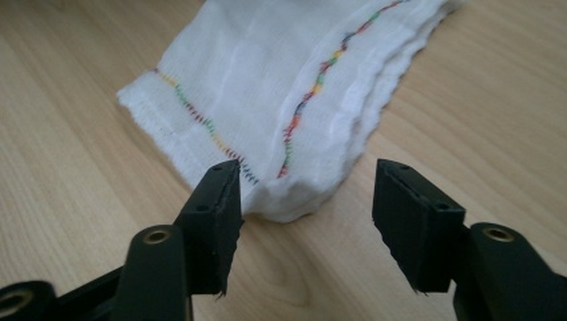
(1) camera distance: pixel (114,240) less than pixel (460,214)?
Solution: Nope.
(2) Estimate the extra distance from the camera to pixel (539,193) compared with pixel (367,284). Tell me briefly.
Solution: The additional distance from the camera to pixel (539,193), beyond pixel (367,284), is 25 mm.
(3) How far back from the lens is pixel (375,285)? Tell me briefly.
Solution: The camera is separated from pixel (375,285) by 133 mm.
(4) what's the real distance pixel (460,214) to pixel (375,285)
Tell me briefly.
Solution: As the crow flies, pixel (460,214) to pixel (375,285) is 79 mm.
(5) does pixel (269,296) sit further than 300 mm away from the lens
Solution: Nope.
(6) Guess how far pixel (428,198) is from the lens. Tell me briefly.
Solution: The range from the camera to pixel (428,198) is 73 mm.
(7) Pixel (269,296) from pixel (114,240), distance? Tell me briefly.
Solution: The vector from pixel (269,296) to pixel (114,240) has a length of 78 mm.
